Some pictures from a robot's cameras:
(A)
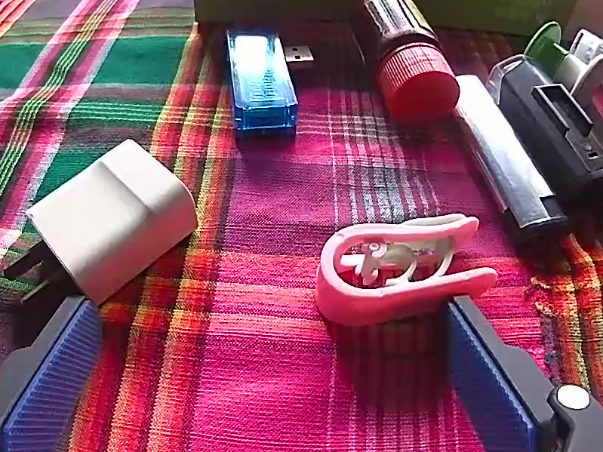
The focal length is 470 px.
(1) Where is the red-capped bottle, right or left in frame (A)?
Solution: right
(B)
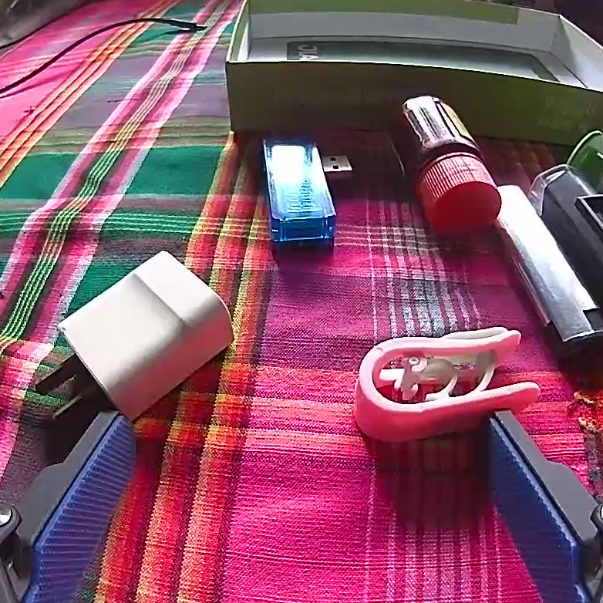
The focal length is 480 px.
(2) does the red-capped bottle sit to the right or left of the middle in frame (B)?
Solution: right
